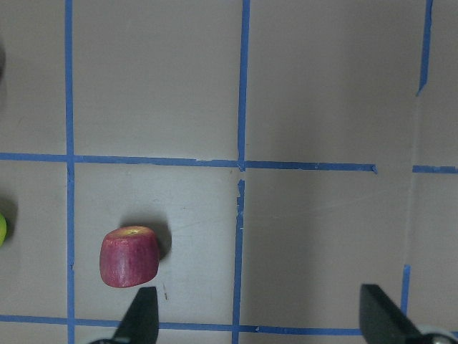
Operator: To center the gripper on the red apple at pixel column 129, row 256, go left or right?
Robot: left
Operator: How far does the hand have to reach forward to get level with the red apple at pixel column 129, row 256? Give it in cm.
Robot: 23.8
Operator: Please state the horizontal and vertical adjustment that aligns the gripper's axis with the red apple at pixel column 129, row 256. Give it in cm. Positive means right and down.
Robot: (-13.8, 7.2)
